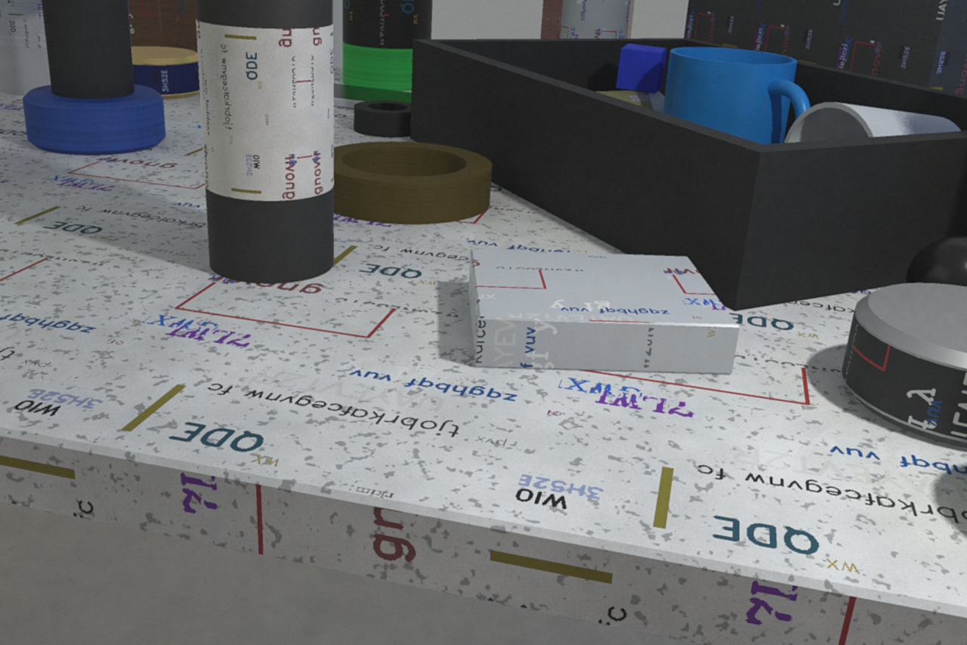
What's the range from the camera to the box at (597, 313)? Report lengths in millimeters.
Answer: 391 mm.
Seen from the camera, which is farther off, the spot at pixel (261, 278) or the block at (641, 68)?
Answer: The block at (641, 68).
I want to know how far the spot at pixel (240, 12) is from the block at (641, 68). Report lengths in millimeters.
Answer: 402 mm.
Between the box at (597, 313) and the spot at pixel (106, 554), what's the distance? Report lengths in millimeters.
Answer: 1251 mm.
Let me check the distance from the spot at pixel (667, 320) to the spot at pixel (212, 134). Report lengths in millimeters.
Answer: 217 mm.
Estimate the camera's range to the spot at pixel (134, 360). Report lengths in millimeters.
Answer: 378 mm.
What's the range from the camera to the spot at pixel (667, 320)? Report lengths in millimeters.
Answer: 388 mm.
